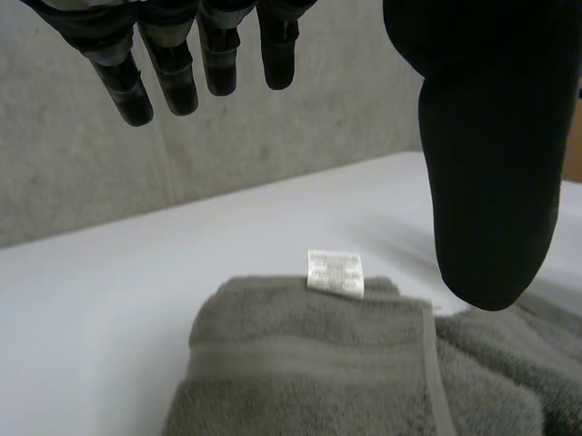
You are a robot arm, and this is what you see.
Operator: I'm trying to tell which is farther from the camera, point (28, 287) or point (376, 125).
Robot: point (376, 125)
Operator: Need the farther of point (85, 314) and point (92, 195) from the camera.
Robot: point (92, 195)
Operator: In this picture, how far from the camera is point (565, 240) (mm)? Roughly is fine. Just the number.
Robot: 483
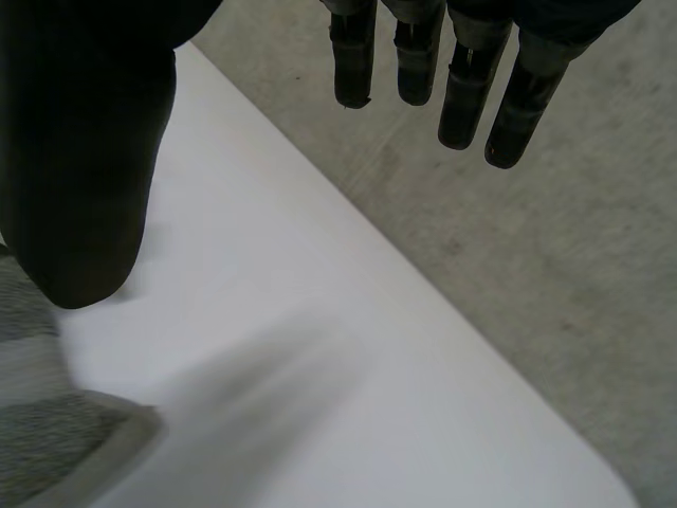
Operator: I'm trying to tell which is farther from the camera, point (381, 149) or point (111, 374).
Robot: point (381, 149)
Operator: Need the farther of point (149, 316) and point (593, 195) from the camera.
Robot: point (593, 195)
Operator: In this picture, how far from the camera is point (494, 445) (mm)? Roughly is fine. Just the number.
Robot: 498
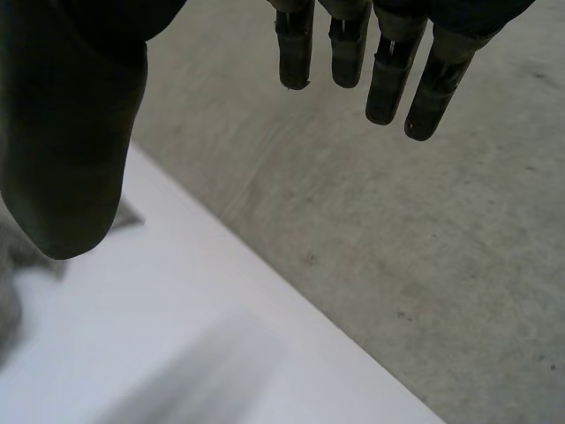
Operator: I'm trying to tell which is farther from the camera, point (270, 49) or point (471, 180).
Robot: point (270, 49)
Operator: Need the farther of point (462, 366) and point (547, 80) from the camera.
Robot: point (462, 366)
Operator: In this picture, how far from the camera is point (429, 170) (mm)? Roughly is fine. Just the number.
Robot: 616
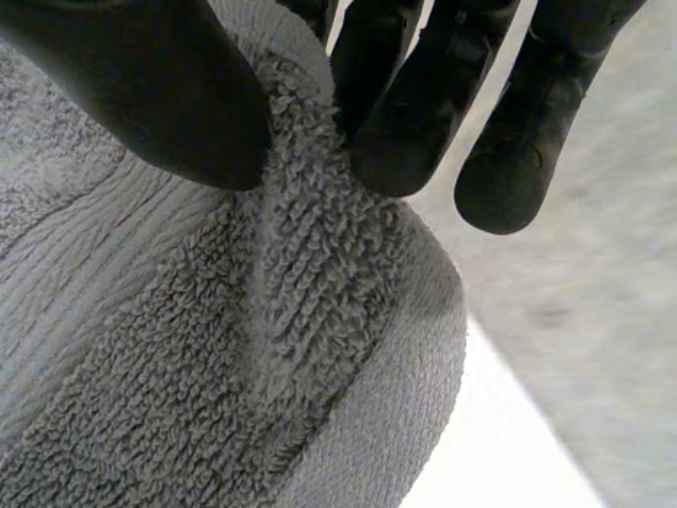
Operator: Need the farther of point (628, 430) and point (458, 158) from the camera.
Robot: point (458, 158)
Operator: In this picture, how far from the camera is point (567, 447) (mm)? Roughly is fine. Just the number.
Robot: 566
